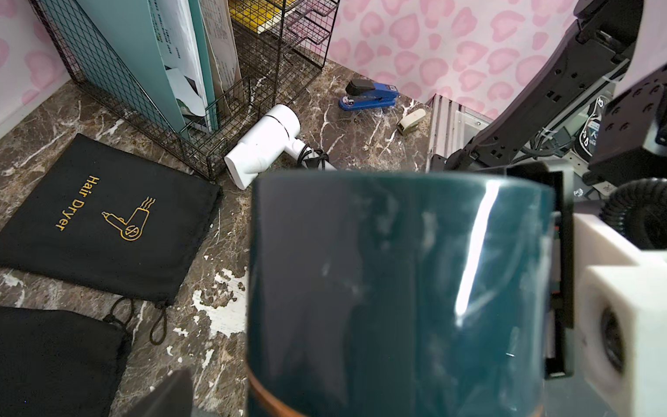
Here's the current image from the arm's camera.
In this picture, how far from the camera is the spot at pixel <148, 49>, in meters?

0.361 m

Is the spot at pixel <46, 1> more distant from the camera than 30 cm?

yes

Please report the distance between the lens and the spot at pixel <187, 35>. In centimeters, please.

37.7 cm

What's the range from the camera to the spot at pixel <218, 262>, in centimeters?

45.8 cm

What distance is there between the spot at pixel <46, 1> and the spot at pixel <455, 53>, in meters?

0.773 m

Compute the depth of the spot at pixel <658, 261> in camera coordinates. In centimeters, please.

8.2 cm

